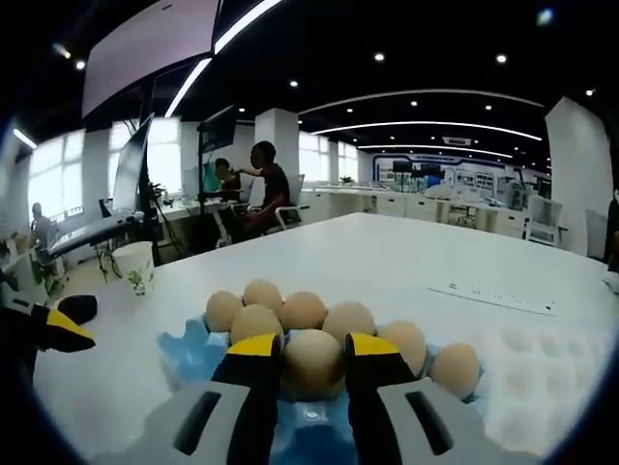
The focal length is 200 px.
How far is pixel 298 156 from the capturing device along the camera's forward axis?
14.720ft

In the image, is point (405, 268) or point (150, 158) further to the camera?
point (150, 158)

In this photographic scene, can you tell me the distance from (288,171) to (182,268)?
14.085ft

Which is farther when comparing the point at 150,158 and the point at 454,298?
the point at 150,158

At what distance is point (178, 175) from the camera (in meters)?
3.57

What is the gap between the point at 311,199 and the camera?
3256mm

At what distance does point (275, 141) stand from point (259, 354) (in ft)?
14.29

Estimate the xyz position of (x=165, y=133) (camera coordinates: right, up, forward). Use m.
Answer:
(-3.158, 2.313, 3.089)

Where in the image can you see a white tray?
[542, 372]

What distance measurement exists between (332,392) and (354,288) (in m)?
0.21

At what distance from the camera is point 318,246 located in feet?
1.61

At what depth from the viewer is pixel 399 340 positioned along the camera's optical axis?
11.6 centimetres

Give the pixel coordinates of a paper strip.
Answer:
(503, 297)

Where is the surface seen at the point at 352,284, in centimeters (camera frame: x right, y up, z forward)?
(6.1, -6.7, 30.5)

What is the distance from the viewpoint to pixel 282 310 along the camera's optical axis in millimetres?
169

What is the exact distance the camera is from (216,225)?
190.3cm

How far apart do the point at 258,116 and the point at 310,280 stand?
4752mm

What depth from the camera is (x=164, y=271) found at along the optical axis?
338 mm

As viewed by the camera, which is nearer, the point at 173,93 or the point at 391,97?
the point at 173,93

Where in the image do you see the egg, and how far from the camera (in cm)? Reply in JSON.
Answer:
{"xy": [311, 362], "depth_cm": 8.7}
